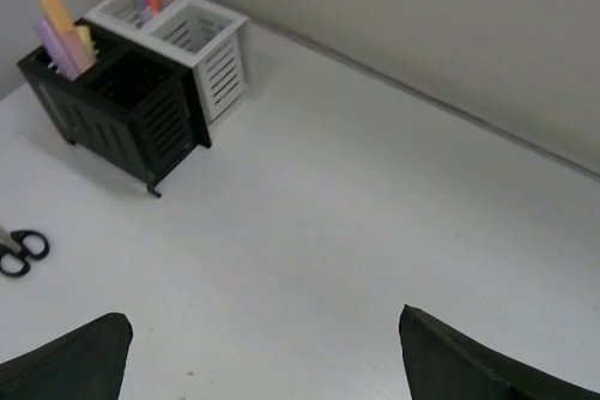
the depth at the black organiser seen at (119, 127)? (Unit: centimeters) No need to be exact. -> 51 centimetres
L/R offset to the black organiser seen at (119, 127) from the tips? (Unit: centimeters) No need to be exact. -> 17 centimetres left
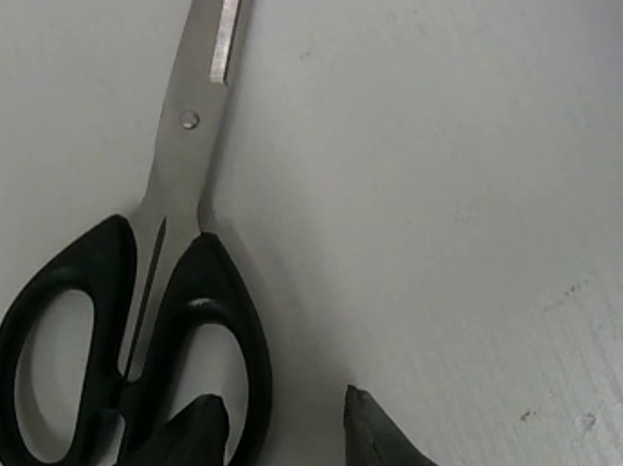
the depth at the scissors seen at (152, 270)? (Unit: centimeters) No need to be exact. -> 16 centimetres
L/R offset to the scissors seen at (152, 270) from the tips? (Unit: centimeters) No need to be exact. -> 3 centimetres left
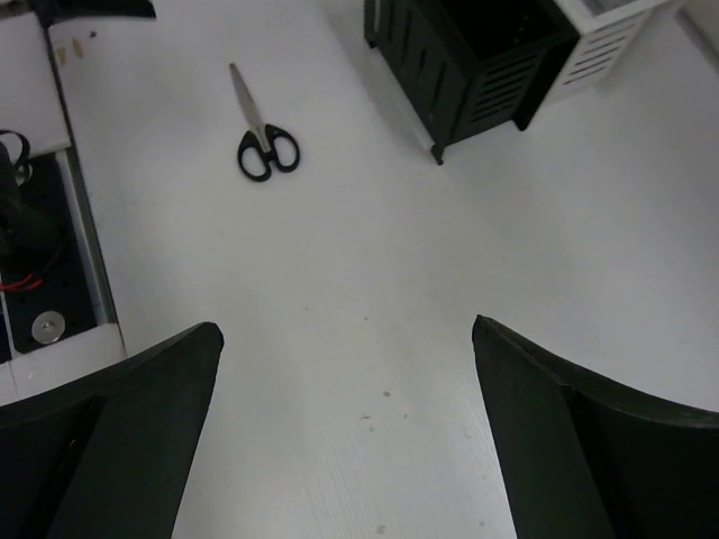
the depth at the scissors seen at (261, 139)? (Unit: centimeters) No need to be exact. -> 46 centimetres
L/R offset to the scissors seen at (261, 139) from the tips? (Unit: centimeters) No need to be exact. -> 10 centimetres left
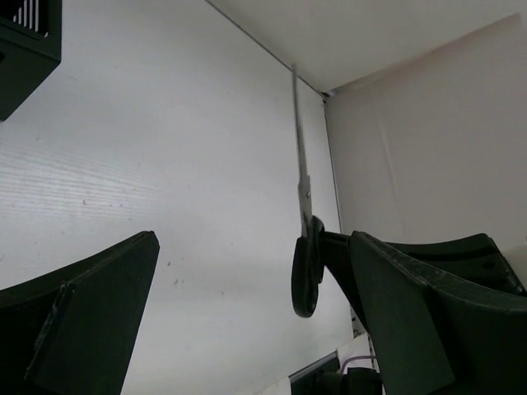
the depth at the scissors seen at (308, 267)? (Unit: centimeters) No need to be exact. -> 19 centimetres
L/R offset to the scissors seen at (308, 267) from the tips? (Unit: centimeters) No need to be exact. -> 3 centimetres right
